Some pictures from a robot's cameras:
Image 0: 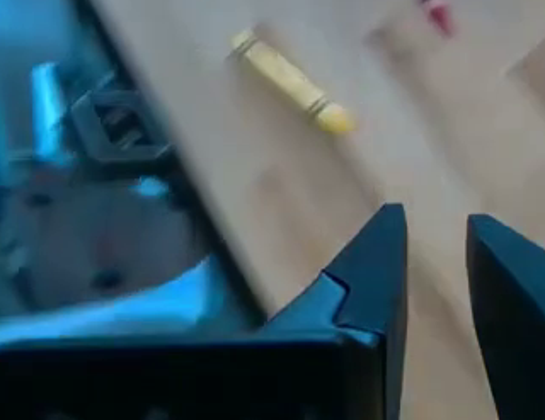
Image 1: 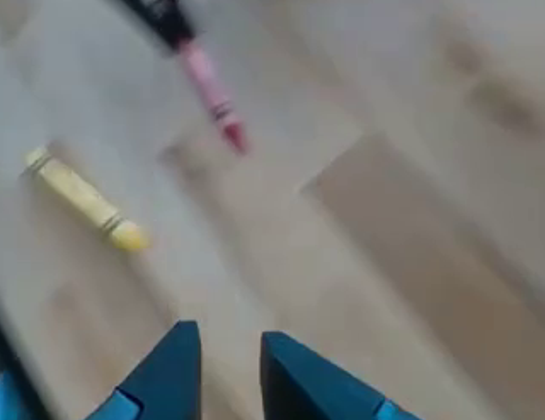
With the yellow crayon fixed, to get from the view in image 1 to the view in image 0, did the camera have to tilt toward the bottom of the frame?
Yes

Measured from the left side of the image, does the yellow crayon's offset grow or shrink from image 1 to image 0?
Grow

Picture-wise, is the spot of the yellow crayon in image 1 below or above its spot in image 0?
Below

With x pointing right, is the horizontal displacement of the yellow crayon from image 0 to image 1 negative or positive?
Negative

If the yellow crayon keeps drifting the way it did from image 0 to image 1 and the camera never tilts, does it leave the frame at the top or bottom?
Bottom

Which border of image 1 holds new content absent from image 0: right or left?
Right

